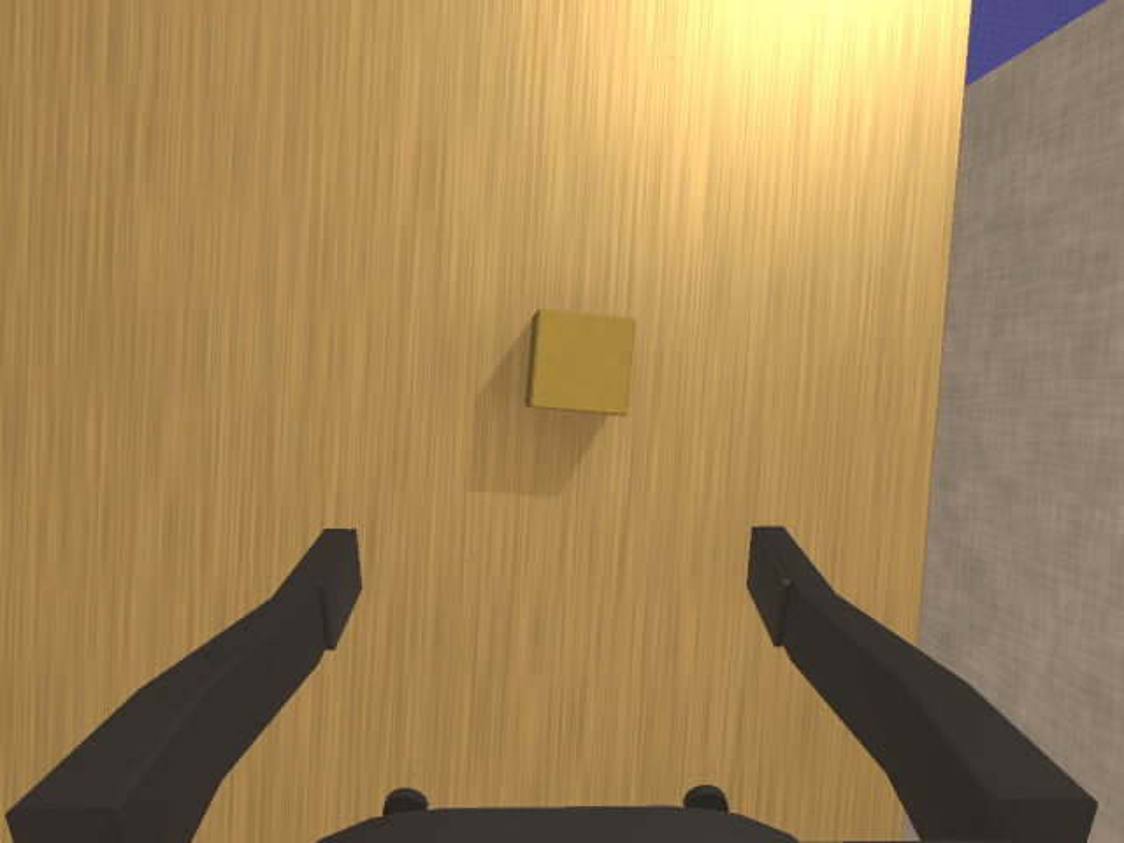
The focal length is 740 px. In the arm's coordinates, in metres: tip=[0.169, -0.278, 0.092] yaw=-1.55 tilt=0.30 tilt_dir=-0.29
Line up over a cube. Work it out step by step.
Cube: at (580, 362)
Where the gripper would land: (522, 478)
Gap right in the picture ≈ 0.020 m
Gap up in the picture ≈ 0.048 m
Picture right, in the arm's axes = (cos(yaw), sin(yaw)) = (cos(-1.55), sin(-1.55)) = (0.021, -1.000)
Picture up, in the arm's axes = (-sin(yaw), cos(yaw)) = (1.000, 0.021)
Move = gap right × picture right + gap up × picture up = 0.020 × (0.021, -1.000) + 0.048 × (1.000, 0.021) = (0.048, -0.019) m
New position = tip + move = (0.169, -0.278) + (0.048, -0.019) = (0.217, -0.297) m
Length of the move = √(0.048² + (-0.019)²) = 0.052 m
Lined up before moving (within 0.02 m)? 0.052 ≥ 0.02, so no
